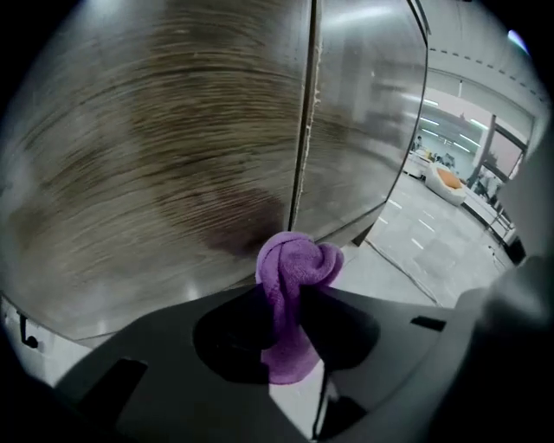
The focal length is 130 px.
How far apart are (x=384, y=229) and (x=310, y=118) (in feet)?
2.29

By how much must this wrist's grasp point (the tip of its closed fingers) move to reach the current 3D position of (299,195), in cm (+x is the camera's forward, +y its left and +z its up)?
(0.2, -1.0, 7.6)

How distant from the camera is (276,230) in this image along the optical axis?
0.12m

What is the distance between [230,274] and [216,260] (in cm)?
3.0

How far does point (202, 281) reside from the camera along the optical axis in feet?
0.33

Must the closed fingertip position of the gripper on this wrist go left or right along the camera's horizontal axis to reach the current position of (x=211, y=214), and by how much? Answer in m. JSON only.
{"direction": "left", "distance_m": 0.049}

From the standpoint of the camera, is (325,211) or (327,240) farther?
(327,240)

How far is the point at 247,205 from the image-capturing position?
3.39 inches

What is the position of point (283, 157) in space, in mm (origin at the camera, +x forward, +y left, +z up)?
(81, -3, 41)

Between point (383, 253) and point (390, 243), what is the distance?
93mm

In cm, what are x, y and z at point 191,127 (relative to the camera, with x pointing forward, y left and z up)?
(4.4, 3.9, 4.2)

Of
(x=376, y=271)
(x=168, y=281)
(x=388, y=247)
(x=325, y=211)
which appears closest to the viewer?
(x=168, y=281)

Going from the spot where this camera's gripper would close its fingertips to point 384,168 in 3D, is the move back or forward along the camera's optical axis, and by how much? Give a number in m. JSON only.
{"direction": "forward", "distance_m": 0.081}

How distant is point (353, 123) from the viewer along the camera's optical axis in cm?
9.4

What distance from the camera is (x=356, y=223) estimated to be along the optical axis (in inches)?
9.53

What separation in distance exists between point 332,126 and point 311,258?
10.5 cm

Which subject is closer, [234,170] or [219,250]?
[234,170]

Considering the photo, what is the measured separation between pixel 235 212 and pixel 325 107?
0.10 meters

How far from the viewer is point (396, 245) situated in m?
0.47

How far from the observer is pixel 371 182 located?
186 millimetres

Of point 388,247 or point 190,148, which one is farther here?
point 388,247

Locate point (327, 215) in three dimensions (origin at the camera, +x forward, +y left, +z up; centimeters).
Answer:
(16.2, -6.2, 0.7)

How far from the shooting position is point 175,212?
60 millimetres

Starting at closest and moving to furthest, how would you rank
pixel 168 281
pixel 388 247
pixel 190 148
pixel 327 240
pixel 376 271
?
pixel 190 148, pixel 168 281, pixel 327 240, pixel 376 271, pixel 388 247

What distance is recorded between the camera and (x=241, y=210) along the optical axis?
0.281 ft

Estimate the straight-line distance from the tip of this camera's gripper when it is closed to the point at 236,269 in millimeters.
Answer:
50

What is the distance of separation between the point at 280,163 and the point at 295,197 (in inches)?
1.41
